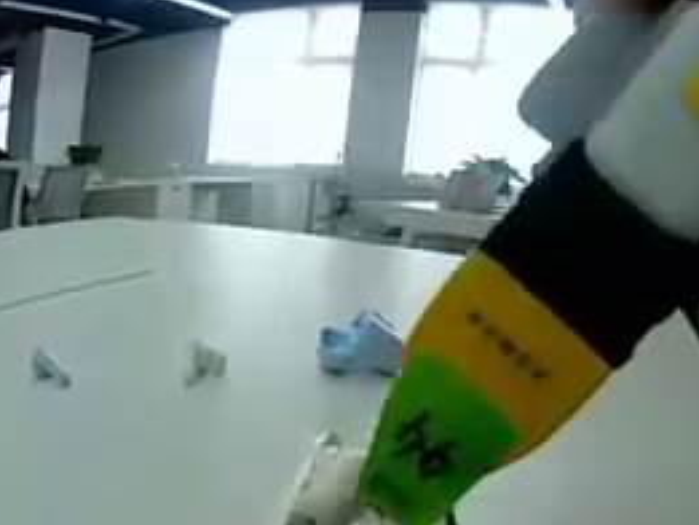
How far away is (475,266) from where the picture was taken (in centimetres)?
7.8

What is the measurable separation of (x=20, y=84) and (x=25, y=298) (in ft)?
21.653

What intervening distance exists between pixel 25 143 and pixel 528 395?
677.6cm

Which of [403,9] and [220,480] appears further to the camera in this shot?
[403,9]

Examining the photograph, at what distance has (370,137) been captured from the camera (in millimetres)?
5093

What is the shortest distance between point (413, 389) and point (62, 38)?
698.8 centimetres

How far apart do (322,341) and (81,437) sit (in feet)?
0.522

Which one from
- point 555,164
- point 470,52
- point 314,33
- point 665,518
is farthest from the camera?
point 314,33

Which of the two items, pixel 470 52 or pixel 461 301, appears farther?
pixel 470 52

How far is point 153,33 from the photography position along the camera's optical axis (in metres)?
6.053

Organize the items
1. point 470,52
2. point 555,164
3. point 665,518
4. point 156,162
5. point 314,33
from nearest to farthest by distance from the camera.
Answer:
point 555,164
point 665,518
point 470,52
point 314,33
point 156,162

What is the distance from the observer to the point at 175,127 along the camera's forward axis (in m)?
5.936

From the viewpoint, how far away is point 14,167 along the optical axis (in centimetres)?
194.7

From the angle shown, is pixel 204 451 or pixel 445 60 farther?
pixel 445 60

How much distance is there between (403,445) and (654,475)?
201 millimetres

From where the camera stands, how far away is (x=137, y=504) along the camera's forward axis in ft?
0.593

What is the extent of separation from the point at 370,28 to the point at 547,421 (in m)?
5.476

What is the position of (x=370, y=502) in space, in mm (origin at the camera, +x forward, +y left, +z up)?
(94, -3, -42)

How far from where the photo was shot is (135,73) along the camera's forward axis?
615.5 centimetres

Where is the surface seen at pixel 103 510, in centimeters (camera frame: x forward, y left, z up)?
(17.5, 9.1, -8.4)

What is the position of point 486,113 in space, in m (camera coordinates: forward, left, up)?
(4.725, -1.148, 1.327)

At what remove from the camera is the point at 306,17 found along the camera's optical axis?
17.526ft

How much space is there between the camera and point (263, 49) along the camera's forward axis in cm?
553.9
